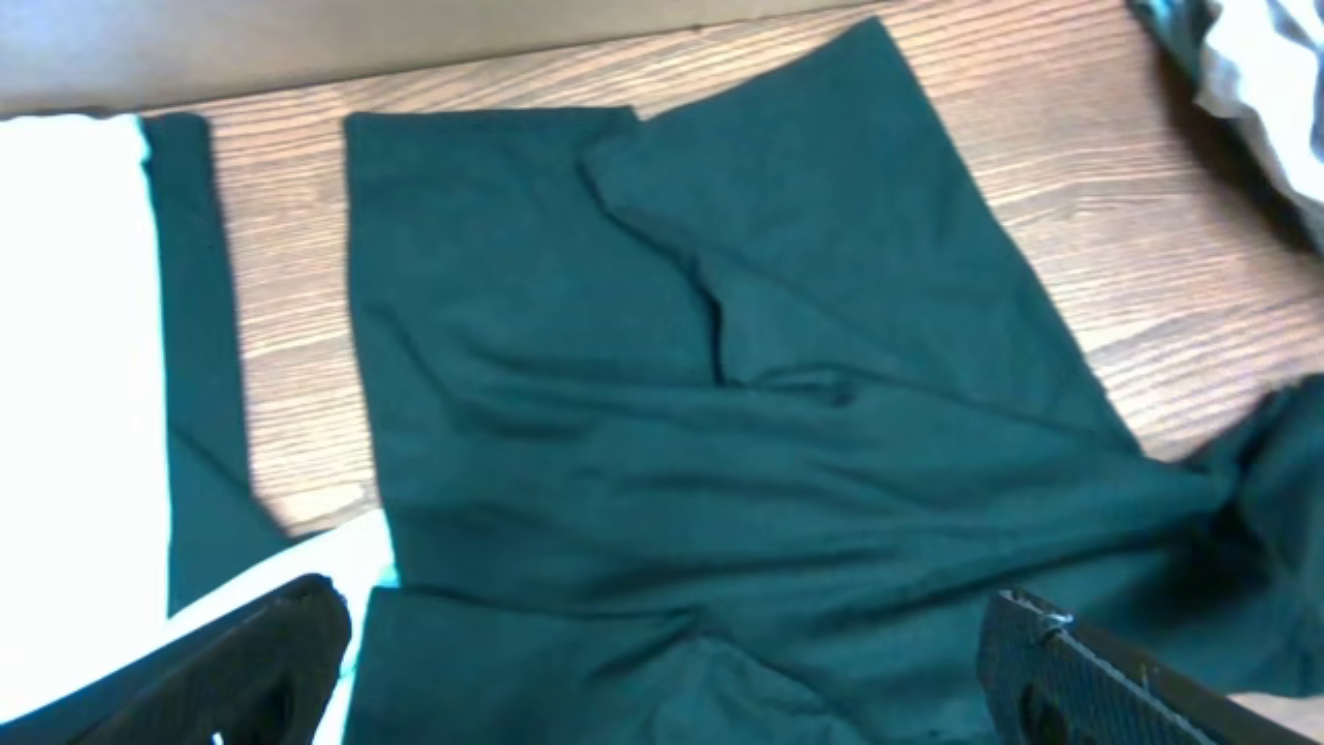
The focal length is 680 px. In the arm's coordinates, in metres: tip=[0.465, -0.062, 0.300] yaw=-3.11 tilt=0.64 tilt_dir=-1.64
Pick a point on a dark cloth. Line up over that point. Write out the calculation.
Dark cloth: at (228, 537)
Going straight down, the gripper lands at: (620, 526)
Gap right in the picture ≈ -0.214 m
Gap up in the picture ≈ -0.007 m
Picture right, in the arm's axes = (cos(yaw), sin(yaw)) = (cos(-3.11), sin(-3.11)) = (-1.000, -0.032)
Picture up, in the arm's axes = (-sin(yaw), cos(yaw)) = (0.032, -1.000)
Move = gap right × picture right + gap up × picture up = -0.214 × (-1.000, -0.032) + (-0.007) × (0.032, -1.000) = (0.214, 0.014) m
New position = tip + move = (0.465, -0.062) + (0.214, 0.014) = (0.679, -0.048) m
Length of the move = √(0.214² + 0.014²) = 0.214 m
Lined up before the move (within 0.02 m)? 0.214 ≥ 0.02, so no
